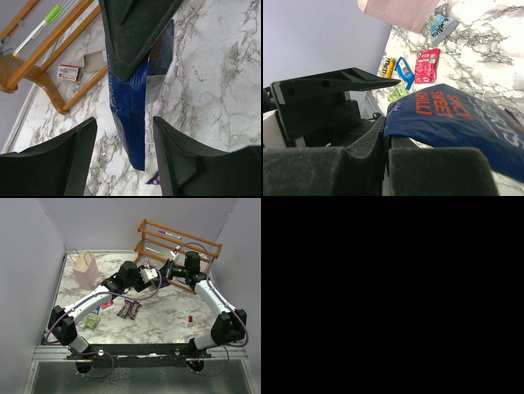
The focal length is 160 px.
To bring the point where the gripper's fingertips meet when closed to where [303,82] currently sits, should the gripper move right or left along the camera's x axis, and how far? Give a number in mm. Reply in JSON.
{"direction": "left", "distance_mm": 81}

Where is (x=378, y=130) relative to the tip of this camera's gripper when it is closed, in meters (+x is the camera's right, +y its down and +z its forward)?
(-0.004, 0.002, -0.045)

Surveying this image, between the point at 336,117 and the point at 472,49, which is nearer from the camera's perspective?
the point at 336,117

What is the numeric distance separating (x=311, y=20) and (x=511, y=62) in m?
0.67

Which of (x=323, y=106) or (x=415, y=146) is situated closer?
(x=415, y=146)

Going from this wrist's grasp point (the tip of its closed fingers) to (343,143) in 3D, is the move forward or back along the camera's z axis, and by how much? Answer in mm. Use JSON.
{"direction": "forward", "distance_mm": 40}

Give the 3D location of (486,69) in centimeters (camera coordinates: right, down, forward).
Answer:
(19.6, -6.1, 33.9)

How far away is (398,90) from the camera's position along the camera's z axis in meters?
0.61

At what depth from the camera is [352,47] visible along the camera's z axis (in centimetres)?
73.4

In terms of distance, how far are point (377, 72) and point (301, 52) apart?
0.34m

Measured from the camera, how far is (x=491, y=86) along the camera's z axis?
327 millimetres

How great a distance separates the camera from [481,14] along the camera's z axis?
360mm

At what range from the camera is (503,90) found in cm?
30.8

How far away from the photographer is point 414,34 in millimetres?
572

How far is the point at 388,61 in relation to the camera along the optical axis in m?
0.67

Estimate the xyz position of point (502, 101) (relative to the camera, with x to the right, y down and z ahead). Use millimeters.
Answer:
(208, 4, 307)

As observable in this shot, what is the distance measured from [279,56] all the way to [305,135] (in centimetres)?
62.2

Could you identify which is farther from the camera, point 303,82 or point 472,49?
point 472,49

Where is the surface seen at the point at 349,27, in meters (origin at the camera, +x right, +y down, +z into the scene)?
(-0.193, -0.302, 0.683)

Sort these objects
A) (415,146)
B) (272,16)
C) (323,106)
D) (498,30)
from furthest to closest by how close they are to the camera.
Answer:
(272,16) → (498,30) → (323,106) → (415,146)

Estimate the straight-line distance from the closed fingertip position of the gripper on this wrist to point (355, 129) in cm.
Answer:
9.2

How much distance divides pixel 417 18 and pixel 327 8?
14.34 inches

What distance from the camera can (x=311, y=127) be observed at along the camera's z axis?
175mm

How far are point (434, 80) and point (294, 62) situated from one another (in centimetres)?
58.3

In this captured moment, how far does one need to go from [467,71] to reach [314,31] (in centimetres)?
59.6

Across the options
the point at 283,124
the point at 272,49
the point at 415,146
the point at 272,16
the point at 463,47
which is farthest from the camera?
the point at 272,49

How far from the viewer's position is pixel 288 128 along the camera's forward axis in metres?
0.16
